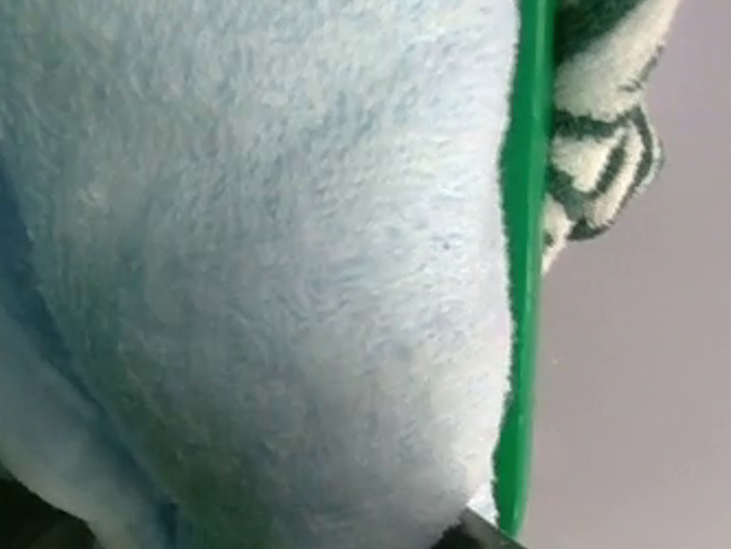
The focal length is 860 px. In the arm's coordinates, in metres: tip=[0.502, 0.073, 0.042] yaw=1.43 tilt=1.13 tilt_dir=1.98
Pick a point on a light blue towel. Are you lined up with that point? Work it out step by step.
Light blue towel: pixel (130, 150)
Going straight down, the gripper lands at: (112, 477)
Error right in the picture ≈ -0.044 m (as if seen from straight overhead; perspective puts the point's pixel right of the landing spot)
Error up in the picture ≈ 0.064 m
Picture right, in the arm's axes = (cos(yaw), sin(yaw)) = (cos(1.43), sin(1.43)) = (0.140, 0.990)
Picture up, in the arm's axes = (-sin(yaw), cos(yaw)) = (-0.990, 0.140)
Move = error right × picture right + error up × picture up = -0.044 × (0.140, 0.990) + 0.064 × (-0.990, 0.140) = (-0.070, -0.035) m
Target = tip + move = (0.502, 0.073) + (-0.070, -0.035) = (0.432, 0.038) m
Distance to move = √((-0.070)² + (-0.035)²) = 0.078 m
Lined up (within 0.02 m)? 0.078 ≥ 0.02, so no
